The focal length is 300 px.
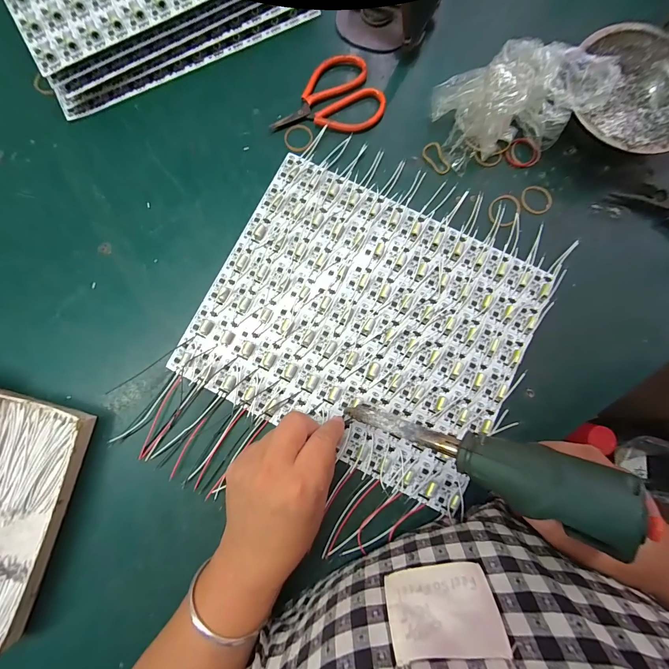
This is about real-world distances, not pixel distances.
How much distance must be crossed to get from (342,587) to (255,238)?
286mm

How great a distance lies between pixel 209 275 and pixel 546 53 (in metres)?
0.366

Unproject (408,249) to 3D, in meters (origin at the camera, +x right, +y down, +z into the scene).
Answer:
(0.071, -0.082, 0.294)

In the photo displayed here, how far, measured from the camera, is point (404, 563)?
0.635ft

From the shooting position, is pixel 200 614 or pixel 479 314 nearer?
pixel 200 614

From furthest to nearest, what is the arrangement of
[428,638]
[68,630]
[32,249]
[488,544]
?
[32,249] > [68,630] > [488,544] > [428,638]

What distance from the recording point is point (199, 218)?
0.300 metres

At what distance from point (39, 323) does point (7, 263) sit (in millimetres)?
75

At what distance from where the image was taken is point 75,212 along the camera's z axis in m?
0.300

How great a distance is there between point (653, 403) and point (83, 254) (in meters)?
1.239

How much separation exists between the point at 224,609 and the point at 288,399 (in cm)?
14.7

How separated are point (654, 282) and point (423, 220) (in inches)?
8.91

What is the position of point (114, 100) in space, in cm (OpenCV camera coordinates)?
(-22.8, -24.2, 31.6)

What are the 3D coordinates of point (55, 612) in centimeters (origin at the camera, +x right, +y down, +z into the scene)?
(-23.6, 23.4, 25.7)

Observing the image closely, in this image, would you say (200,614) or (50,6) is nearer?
(200,614)

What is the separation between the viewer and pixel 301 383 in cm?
28.0

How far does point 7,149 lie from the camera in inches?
12.04

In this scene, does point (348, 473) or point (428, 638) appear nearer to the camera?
point (428, 638)

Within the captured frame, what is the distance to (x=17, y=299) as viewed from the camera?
0.969ft

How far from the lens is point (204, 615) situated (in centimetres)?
20.1

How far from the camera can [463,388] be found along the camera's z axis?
0.280m

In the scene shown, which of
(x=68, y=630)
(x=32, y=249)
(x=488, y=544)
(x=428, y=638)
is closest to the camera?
(x=428, y=638)

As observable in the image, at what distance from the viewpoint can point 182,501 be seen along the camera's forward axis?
269 millimetres
